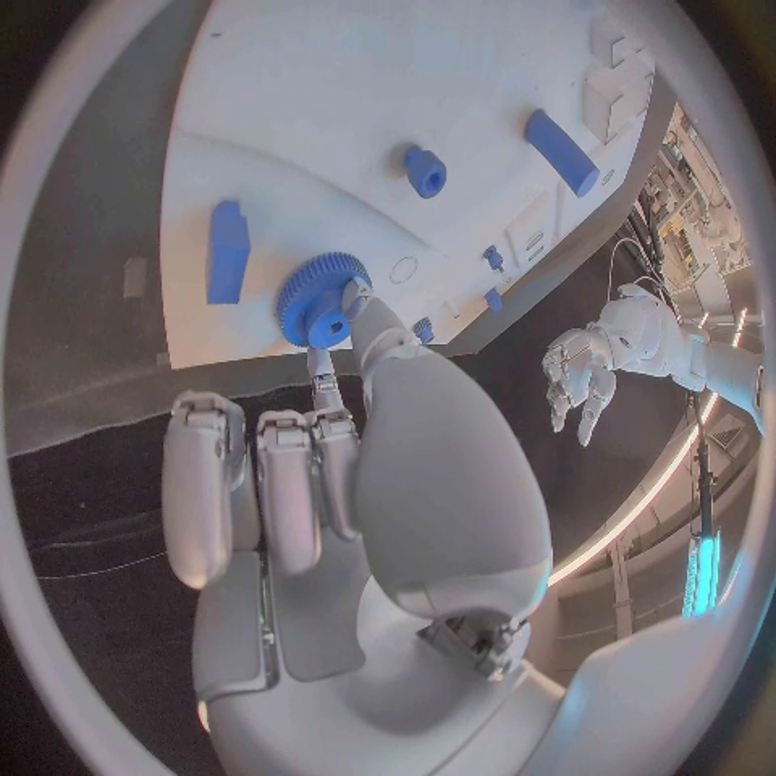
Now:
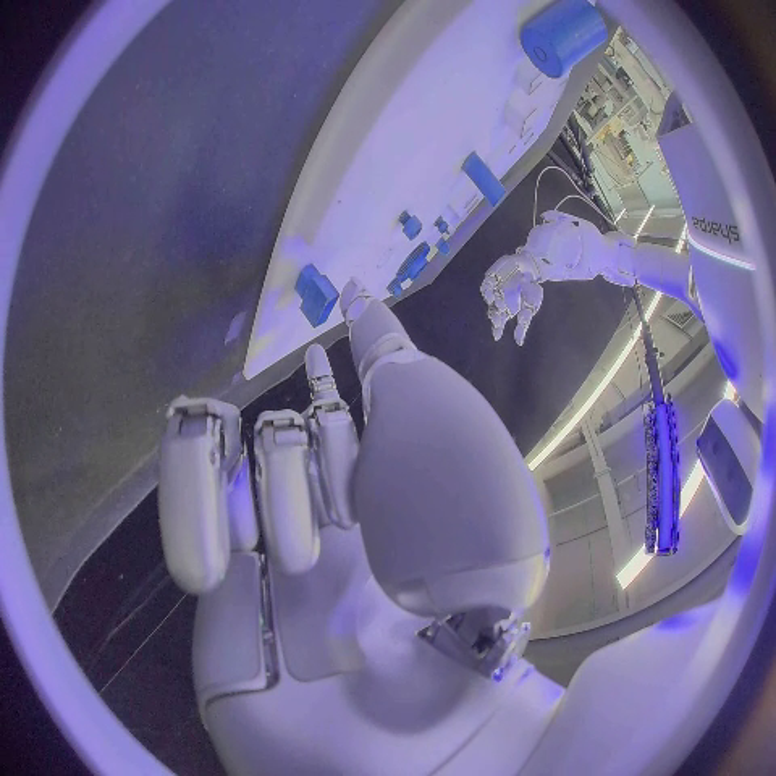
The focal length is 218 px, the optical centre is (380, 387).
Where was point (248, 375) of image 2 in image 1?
[187, 359]
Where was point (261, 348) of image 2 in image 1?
[197, 324]
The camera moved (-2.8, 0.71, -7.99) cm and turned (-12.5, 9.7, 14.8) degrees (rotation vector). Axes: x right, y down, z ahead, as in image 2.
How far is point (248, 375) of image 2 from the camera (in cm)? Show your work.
In image 1: (187, 359)
Lens distortion: too large to triangulate
Depth ≈ 15.8 cm
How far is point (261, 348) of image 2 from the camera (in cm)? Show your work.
In image 1: (197, 324)
Lens distortion: too large to triangulate
Depth ≈ 14.6 cm
